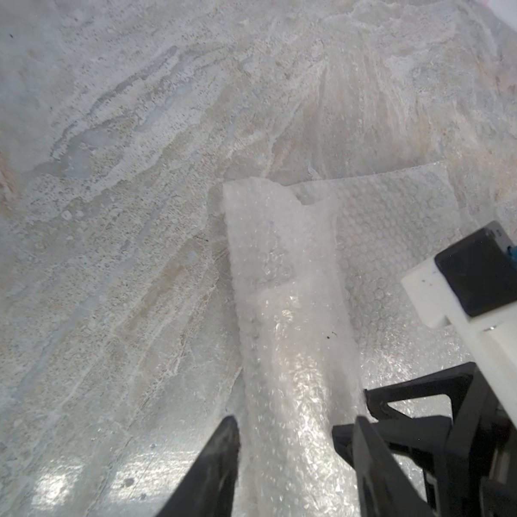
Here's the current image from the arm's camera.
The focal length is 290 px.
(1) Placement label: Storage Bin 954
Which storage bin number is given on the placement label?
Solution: The placement label gives storage bin number 954.
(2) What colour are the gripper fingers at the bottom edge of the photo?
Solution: Black
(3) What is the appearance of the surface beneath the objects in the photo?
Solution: A glossy, stone-patterned surface
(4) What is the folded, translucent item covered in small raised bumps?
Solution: It is a sheet of bubble wrap.
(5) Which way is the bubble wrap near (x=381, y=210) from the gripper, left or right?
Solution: right
